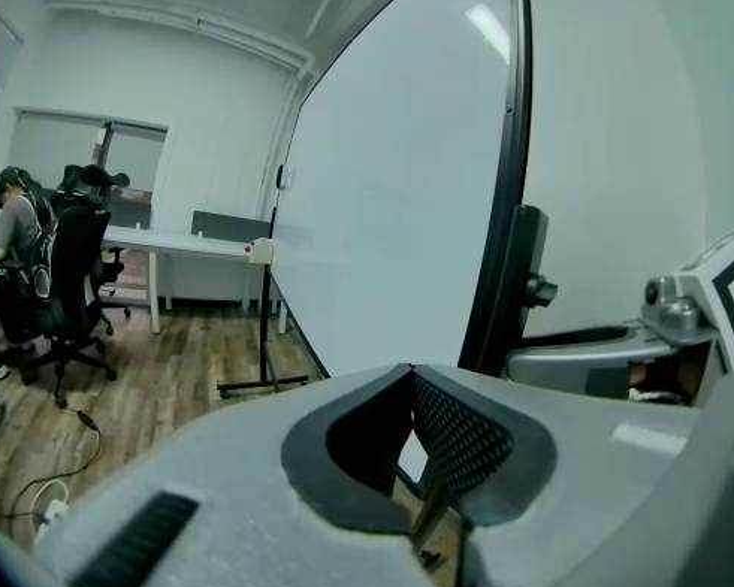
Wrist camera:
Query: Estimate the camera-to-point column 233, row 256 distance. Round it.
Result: 1.7 m.
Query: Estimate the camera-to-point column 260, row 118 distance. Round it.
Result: 2.0 m.
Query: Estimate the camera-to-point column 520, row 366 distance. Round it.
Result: 0.1 m.
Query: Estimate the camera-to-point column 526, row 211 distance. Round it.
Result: 0.1 m.
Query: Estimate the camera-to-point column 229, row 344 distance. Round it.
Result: 1.9 m.
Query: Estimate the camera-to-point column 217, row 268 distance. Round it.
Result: 2.3 m.
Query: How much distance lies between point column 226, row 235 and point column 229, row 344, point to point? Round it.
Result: 1.1 m.
